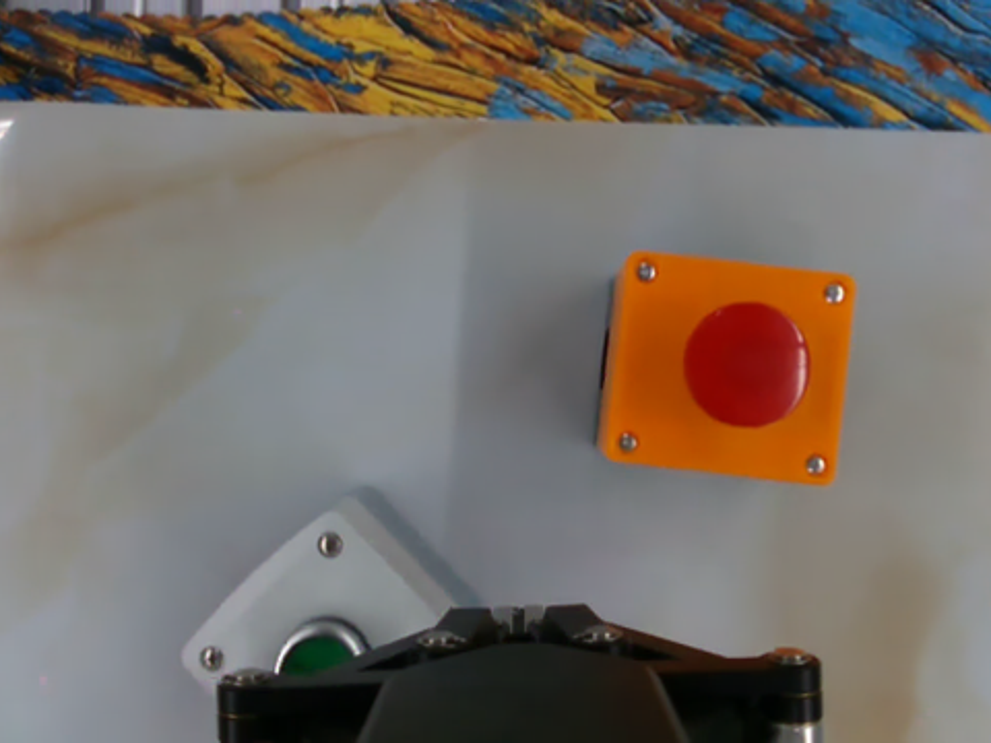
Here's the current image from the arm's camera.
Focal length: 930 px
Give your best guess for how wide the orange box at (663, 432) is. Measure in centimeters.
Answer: About 8.1 centimeters
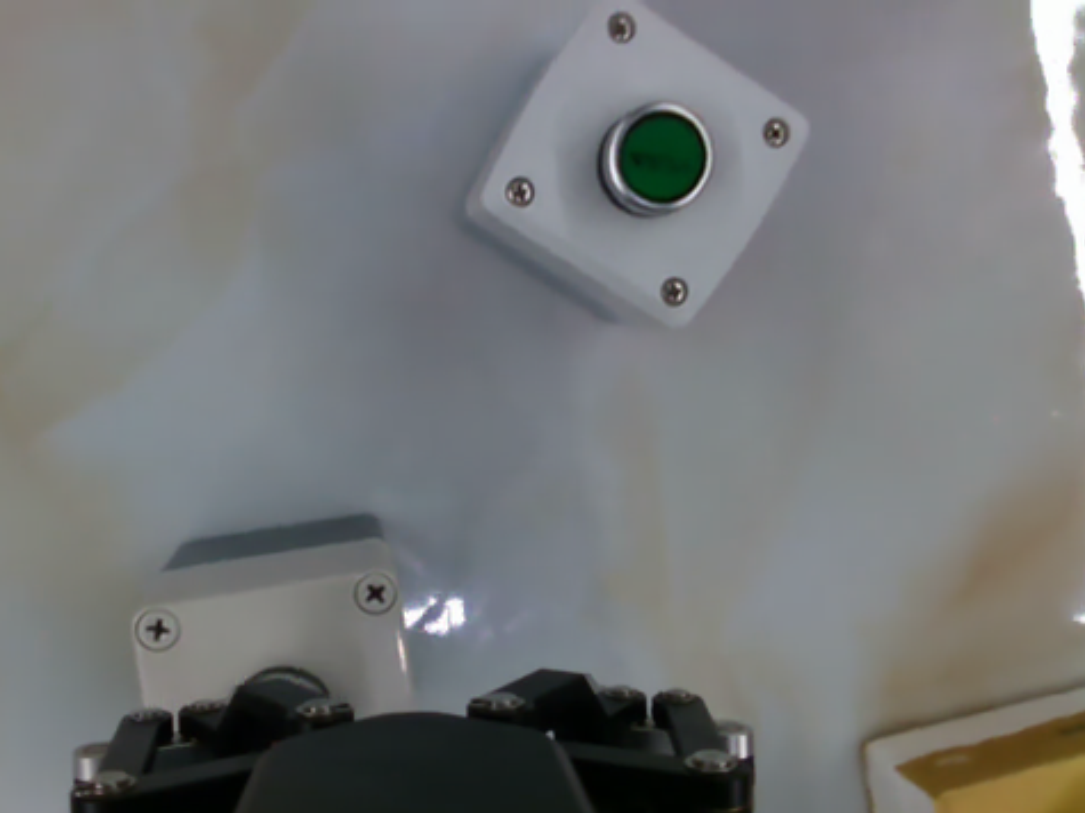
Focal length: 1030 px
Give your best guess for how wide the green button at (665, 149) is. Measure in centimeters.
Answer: About 2.3 centimeters
